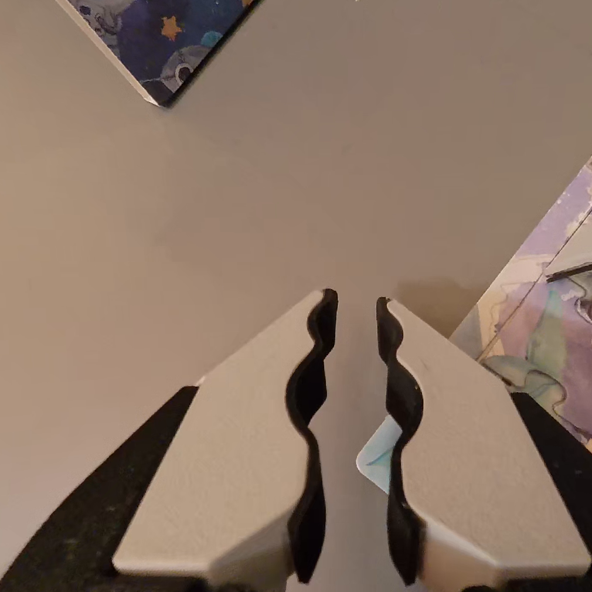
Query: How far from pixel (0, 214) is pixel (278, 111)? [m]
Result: They're about 0.13 m apart.
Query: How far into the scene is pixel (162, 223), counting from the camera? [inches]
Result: It's roughly 8 in from the lens.
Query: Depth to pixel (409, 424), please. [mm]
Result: Close to 99 mm.
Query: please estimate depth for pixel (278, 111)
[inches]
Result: Its depth is about 9 in.
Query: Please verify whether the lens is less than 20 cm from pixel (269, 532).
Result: Yep.
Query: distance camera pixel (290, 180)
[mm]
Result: Its depth is about 207 mm.
